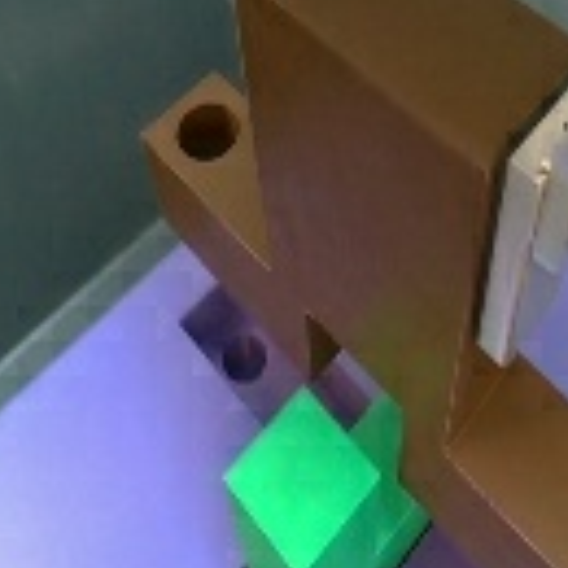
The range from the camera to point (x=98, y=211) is 0.345 metres.
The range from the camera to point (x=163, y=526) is 0.232 metres.
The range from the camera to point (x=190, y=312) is 0.274 metres.
